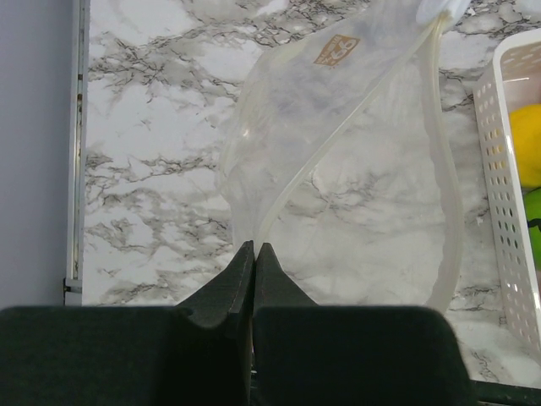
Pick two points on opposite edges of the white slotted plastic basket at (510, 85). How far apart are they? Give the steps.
Actual span ≈ 28.1 cm
Edges: (507, 38), (507, 324)
Span in pixels = 324 − 38 = 286 px
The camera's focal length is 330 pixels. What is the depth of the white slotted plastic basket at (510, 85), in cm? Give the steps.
Distance = focal length × actual span / span in pixels = 330 × 28.1 / 286 = 32.4 cm
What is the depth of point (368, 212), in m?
0.38
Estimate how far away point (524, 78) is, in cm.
34.2
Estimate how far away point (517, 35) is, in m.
0.27
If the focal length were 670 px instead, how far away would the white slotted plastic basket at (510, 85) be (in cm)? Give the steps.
Distance = focal length × actual span / span in pixels = 670 × 28.1 / 286 = 65.8 cm
